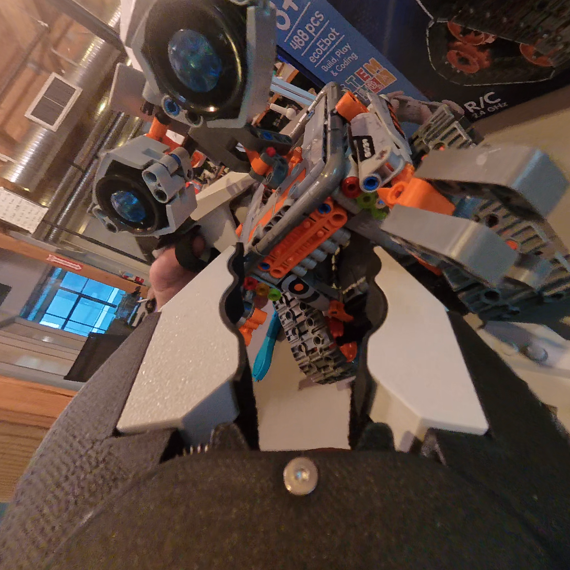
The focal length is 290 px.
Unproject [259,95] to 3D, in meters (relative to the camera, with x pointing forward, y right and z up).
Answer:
(0.096, -0.008, 0.064)

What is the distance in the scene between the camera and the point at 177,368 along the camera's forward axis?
75mm

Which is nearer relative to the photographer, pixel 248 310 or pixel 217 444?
pixel 217 444

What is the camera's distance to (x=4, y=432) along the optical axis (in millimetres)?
649

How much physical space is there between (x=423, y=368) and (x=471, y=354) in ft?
0.05

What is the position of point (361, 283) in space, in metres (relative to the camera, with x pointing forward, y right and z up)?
(0.137, 0.037, 0.001)

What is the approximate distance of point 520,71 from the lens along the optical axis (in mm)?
157

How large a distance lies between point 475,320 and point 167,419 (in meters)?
0.14

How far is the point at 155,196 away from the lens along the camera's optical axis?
150 millimetres

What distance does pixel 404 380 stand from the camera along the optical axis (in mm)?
69

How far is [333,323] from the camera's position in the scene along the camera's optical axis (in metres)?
0.16

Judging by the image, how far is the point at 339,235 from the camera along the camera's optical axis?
0.13m

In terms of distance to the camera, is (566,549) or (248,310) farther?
(248,310)

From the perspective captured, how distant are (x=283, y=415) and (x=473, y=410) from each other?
22.9 cm

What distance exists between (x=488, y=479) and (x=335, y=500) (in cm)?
2.9

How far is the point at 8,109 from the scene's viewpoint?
412.0cm

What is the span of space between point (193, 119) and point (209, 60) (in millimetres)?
24

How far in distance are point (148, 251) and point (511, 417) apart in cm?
28.7

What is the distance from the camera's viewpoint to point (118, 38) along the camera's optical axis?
0.95 metres

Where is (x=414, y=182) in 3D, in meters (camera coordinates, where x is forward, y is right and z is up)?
(0.089, 0.042, 0.033)
